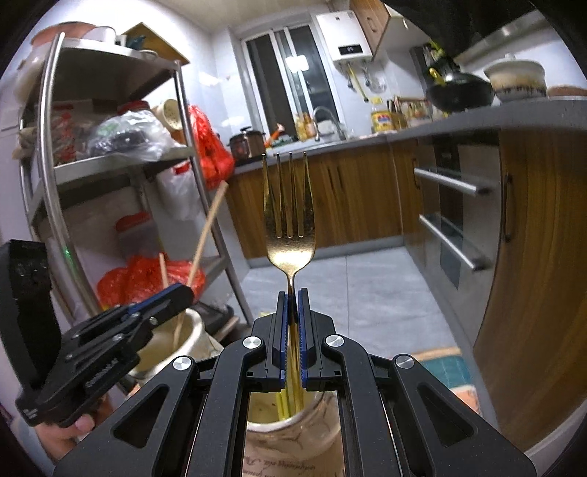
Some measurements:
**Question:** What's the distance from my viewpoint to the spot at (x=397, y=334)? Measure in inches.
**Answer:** 32.5 inches

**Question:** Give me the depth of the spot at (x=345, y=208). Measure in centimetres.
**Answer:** 147.4 centimetres

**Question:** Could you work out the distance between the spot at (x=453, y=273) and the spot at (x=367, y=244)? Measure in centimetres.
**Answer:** 87.5 centimetres

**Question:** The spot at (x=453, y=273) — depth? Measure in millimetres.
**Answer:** 673 millimetres

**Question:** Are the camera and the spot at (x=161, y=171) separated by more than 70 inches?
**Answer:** no

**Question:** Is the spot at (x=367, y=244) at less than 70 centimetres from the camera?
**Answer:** no

